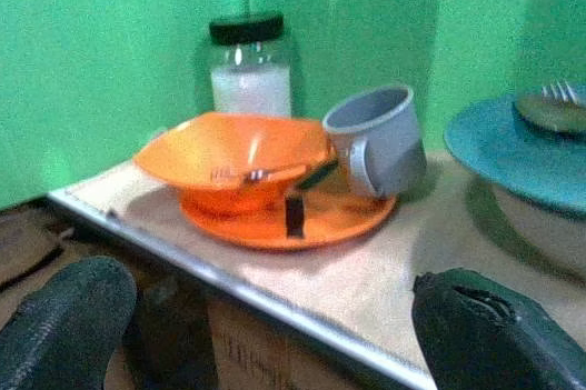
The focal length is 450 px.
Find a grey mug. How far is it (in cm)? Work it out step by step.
Pixel: (377, 137)
Endpoints: (338, 154), (420, 133)
Apparent span = sqrt((420 - 338)^2 + (154 - 133)^2) = 85 px
Physical span ≈ 7.3 cm
Distance from the camera = focal length * physical span / apparent span = 450 * 7.3 / 85 = 38.6 cm
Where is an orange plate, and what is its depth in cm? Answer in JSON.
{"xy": [341, 218], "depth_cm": 38.8}
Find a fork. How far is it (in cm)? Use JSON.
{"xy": [563, 89], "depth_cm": 35.3}
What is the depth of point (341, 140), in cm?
36.9
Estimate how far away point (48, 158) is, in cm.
50.3
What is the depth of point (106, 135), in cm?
53.3
